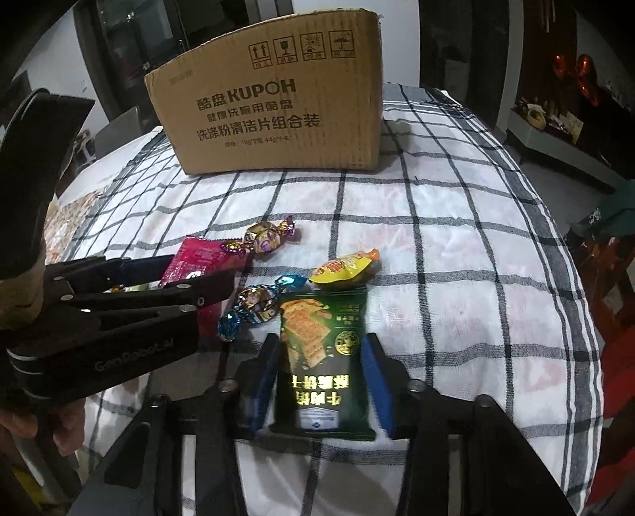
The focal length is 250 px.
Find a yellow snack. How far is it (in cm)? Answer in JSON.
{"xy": [347, 267], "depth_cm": 13.8}
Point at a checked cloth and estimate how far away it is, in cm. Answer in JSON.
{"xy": [477, 300], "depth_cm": 13.3}
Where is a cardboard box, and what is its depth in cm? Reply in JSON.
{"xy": [287, 92], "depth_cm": 15.6}
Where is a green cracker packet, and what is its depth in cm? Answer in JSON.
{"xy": [320, 395], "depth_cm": 10.3}
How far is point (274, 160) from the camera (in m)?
0.22
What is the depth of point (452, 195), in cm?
18.8
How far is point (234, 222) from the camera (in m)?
0.20
